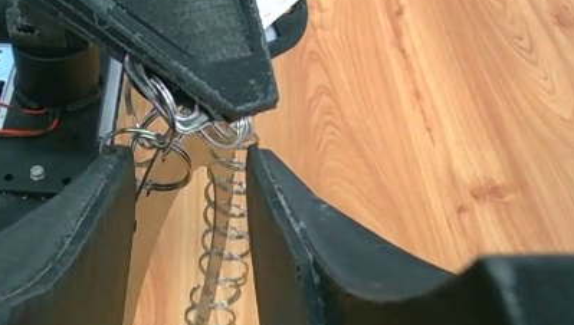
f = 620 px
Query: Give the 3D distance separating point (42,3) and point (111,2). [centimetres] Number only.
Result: 2.0
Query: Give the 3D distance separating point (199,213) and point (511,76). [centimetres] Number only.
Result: 31.7
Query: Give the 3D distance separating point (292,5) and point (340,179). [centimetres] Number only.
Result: 33.6
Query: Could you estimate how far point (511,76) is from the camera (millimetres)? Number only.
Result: 576
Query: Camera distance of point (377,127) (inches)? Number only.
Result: 20.1
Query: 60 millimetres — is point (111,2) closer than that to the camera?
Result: no
